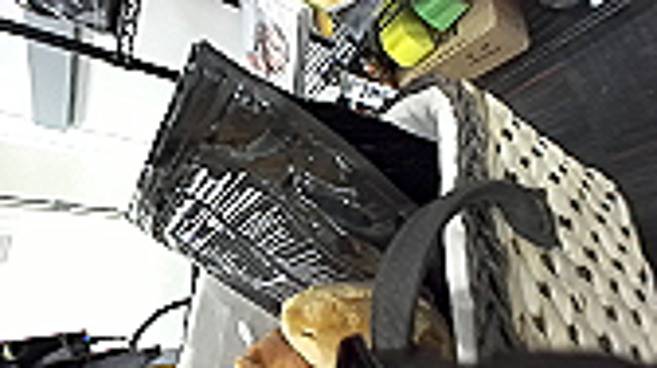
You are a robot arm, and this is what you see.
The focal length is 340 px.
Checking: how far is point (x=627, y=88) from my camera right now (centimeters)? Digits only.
40.6
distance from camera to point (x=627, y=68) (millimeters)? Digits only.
408
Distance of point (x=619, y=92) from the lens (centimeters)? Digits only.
41.4
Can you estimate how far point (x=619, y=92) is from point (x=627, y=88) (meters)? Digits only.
0.009
